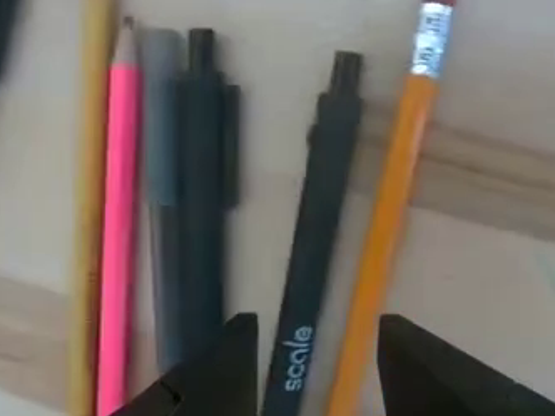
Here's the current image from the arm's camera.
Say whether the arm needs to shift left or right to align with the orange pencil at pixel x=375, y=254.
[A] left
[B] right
B
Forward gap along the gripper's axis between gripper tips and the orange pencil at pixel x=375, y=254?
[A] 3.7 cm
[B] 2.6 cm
B
